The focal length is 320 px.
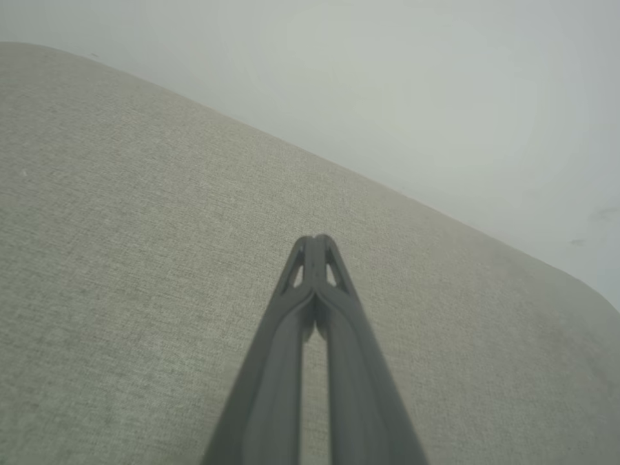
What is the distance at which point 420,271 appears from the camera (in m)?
0.334

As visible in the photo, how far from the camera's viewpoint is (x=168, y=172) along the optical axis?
11.29 inches

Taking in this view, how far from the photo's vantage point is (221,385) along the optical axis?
18.1 cm

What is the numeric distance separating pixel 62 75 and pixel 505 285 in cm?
57.7

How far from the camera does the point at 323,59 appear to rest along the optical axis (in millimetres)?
537

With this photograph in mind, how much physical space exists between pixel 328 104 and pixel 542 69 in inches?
15.11

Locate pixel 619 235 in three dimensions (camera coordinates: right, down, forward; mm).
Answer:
(758, 9, 720)

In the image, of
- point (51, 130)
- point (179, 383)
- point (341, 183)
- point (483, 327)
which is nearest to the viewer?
point (179, 383)

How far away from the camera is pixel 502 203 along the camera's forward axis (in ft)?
2.261

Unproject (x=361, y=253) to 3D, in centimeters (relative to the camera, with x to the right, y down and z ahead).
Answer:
(5.0, 2.0, 31.4)

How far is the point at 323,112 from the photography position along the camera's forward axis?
1.943ft

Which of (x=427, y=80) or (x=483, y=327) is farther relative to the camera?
(x=427, y=80)

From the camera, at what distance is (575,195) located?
664 millimetres

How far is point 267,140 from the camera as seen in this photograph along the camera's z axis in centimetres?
43.2

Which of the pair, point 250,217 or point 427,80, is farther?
point 427,80

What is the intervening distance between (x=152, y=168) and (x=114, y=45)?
1.419 feet

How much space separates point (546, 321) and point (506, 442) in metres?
0.212

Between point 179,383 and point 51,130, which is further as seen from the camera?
point 51,130

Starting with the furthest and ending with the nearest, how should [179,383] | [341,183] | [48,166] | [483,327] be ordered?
[341,183]
[483,327]
[48,166]
[179,383]

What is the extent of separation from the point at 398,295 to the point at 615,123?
642 mm

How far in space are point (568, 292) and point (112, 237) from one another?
60.7cm

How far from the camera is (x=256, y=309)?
0.726 feet

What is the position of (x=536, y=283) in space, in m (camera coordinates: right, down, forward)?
(0.330, 0.075, 0.446)
